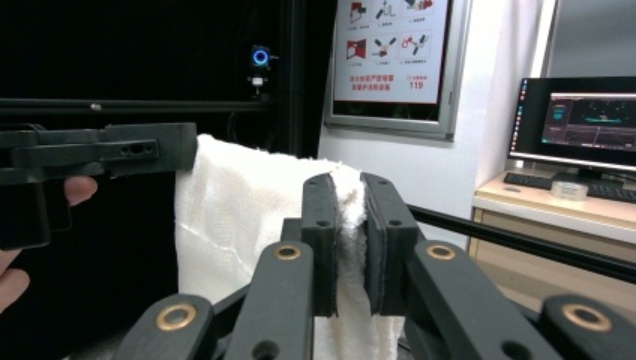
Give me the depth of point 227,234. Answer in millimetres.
Approximately 166 mm.
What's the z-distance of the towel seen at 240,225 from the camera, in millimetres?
That's 161 mm.
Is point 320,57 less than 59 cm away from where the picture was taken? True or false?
False
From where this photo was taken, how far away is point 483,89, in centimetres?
Somewhere near 113.5 cm.
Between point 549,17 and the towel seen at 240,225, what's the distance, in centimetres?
185.7 cm
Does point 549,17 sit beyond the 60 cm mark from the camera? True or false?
True
